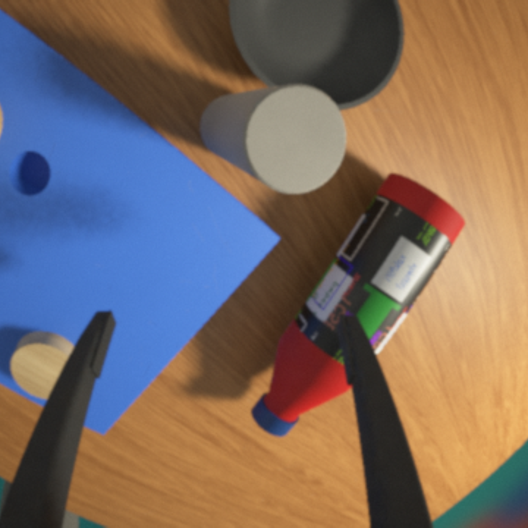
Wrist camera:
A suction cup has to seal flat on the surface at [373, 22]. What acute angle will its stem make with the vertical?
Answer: Approximately 45°.
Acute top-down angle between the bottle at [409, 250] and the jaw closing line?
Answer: Approximately 57°.
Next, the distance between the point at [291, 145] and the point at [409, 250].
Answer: Approximately 4.1 inches.
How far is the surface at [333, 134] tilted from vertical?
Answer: Approximately 90°.
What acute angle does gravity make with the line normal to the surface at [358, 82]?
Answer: Approximately 52°.
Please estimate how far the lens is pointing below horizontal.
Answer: Approximately 60°.
